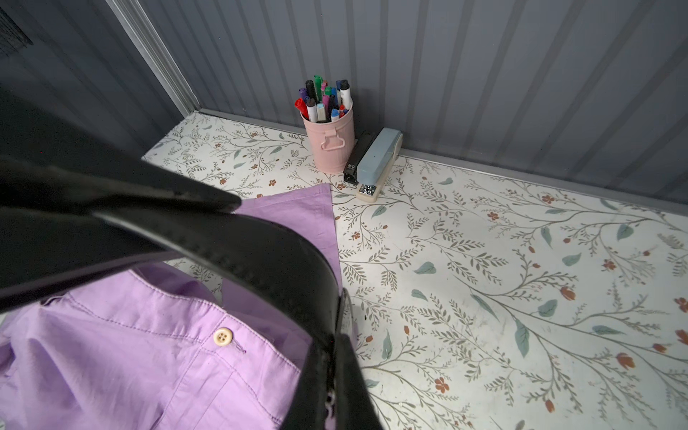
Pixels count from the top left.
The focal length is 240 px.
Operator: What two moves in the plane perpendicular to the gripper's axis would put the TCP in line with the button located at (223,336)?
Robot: 9.9 centimeters to the left, then 10.1 centimeters down
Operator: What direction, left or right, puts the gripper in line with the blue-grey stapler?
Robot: Right
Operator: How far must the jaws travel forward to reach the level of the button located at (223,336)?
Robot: About 8.1 centimeters
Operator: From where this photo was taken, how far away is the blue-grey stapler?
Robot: About 40.8 centimeters
